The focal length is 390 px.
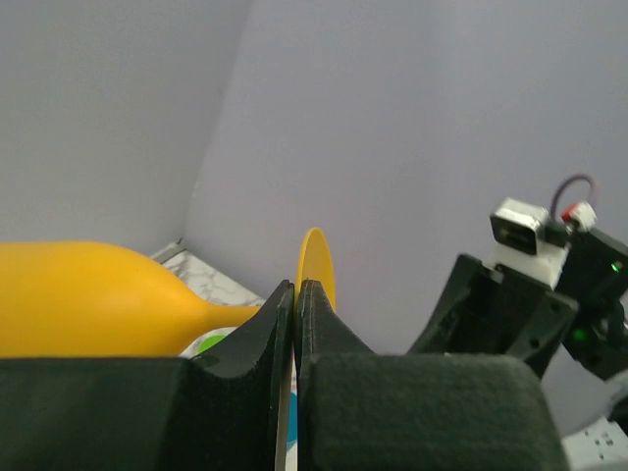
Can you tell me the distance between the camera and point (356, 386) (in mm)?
32

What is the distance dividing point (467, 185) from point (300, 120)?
35.4 centimetres

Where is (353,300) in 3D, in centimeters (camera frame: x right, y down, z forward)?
(8.4, 14.0, 90.0)

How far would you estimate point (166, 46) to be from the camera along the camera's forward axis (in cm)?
60.2

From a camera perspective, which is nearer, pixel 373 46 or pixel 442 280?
pixel 373 46

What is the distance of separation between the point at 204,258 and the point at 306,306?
37.12 inches

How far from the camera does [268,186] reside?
34.35 inches

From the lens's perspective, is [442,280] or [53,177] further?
[442,280]

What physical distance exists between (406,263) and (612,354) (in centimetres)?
46.4

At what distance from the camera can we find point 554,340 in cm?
29.4

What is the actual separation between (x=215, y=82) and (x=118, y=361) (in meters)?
0.835

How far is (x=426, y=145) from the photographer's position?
71.9 cm

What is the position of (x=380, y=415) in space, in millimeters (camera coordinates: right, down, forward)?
(5, 14, 30)

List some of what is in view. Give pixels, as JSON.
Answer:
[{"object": "yellow wine glass", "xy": [98, 299]}]

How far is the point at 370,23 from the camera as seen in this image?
0.678 m

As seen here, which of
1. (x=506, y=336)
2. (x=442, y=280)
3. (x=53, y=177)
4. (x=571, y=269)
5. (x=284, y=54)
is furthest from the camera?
(x=442, y=280)

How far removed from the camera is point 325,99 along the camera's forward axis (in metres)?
0.756

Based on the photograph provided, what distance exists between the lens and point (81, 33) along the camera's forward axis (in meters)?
0.465
